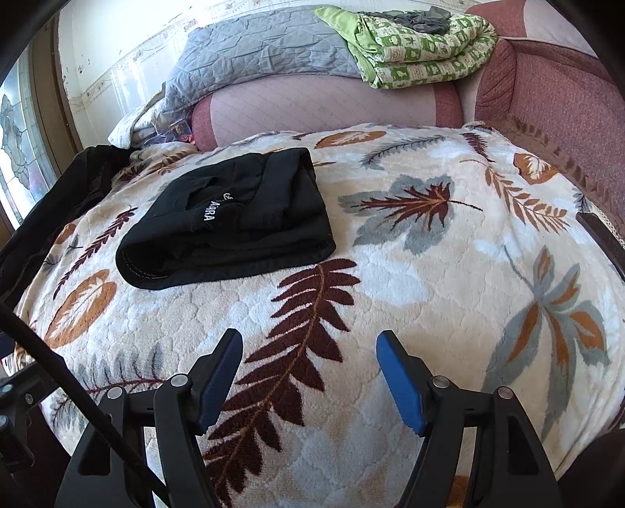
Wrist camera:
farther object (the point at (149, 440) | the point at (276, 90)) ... The point at (276, 90)
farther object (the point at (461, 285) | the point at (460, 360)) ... The point at (461, 285)
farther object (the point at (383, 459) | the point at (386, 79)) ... The point at (386, 79)
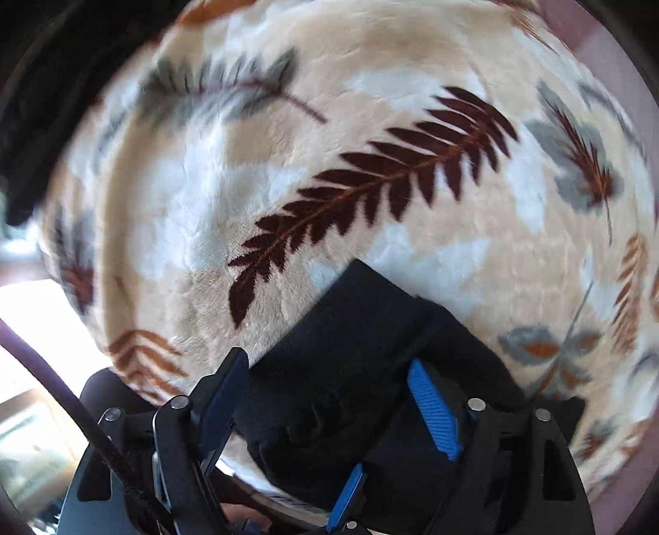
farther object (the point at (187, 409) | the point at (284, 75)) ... The point at (284, 75)
